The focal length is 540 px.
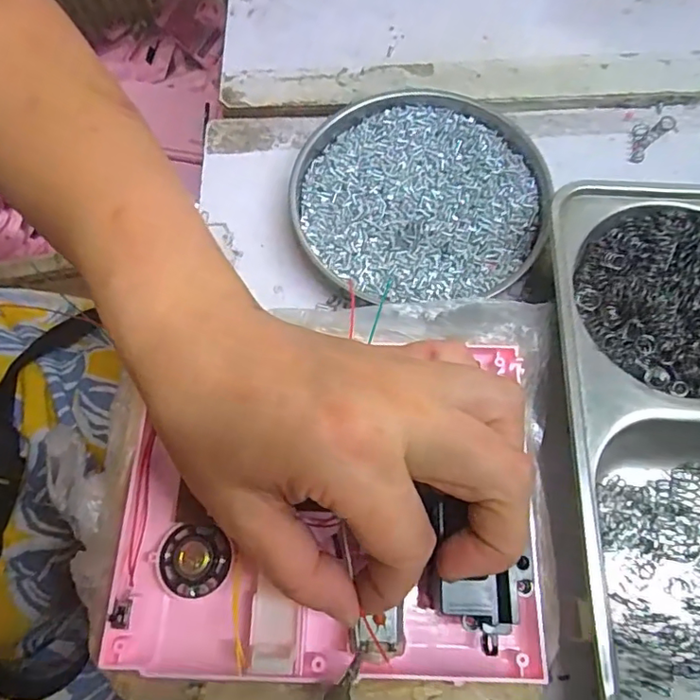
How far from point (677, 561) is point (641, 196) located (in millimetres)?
169

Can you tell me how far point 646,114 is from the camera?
0.33 metres

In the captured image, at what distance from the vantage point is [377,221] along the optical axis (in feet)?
0.98

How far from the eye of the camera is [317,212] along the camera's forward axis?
29.5 cm

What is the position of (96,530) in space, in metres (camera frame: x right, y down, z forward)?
(-0.107, 0.076, 0.229)

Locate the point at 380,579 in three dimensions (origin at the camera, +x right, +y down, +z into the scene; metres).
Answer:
(0.010, 0.074, 0.174)

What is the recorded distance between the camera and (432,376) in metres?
0.18

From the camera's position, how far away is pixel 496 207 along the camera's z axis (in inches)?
11.57

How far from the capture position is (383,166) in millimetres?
302

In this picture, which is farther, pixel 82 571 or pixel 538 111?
pixel 538 111

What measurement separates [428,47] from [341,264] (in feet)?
0.55

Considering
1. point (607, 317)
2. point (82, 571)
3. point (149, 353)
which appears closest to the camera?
point (149, 353)

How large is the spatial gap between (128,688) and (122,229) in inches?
6.71

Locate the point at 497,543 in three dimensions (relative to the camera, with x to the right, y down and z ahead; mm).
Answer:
(45, 59, 165)

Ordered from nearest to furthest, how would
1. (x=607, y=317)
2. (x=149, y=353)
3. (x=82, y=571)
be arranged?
(x=149, y=353)
(x=82, y=571)
(x=607, y=317)

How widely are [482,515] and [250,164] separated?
251 millimetres

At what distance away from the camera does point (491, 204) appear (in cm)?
29.6

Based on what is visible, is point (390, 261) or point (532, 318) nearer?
point (532, 318)

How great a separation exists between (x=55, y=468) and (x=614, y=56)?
1.266 feet

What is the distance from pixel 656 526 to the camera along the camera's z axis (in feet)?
0.78

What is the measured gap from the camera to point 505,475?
0.16 meters

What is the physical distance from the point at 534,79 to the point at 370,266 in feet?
0.53

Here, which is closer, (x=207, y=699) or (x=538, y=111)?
(x=207, y=699)
